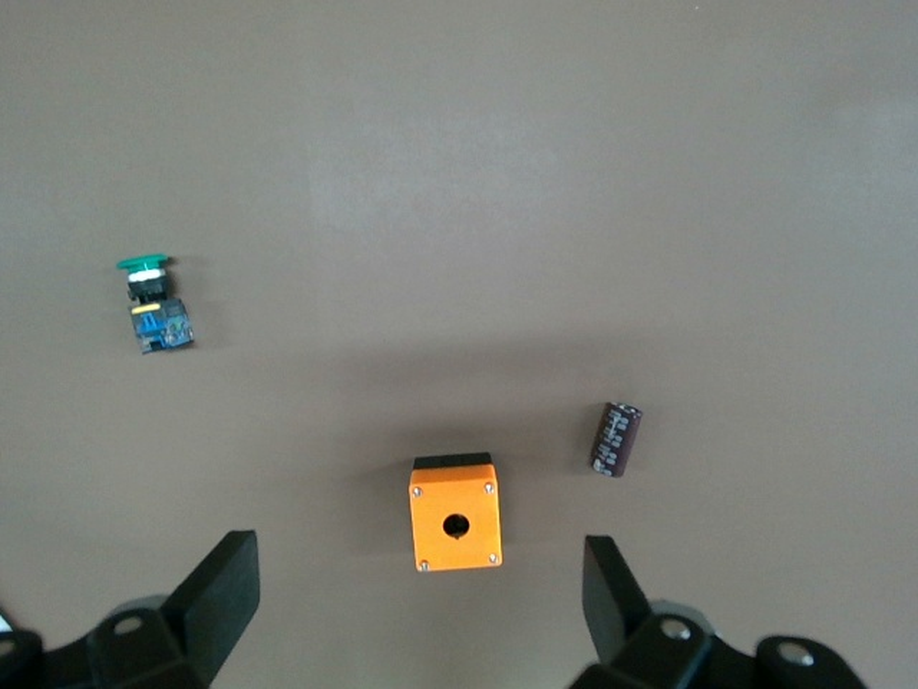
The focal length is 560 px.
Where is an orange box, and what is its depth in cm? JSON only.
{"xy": [453, 494], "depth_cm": 45.6}
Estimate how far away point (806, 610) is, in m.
0.552
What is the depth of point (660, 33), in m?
0.449
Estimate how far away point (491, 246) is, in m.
0.477
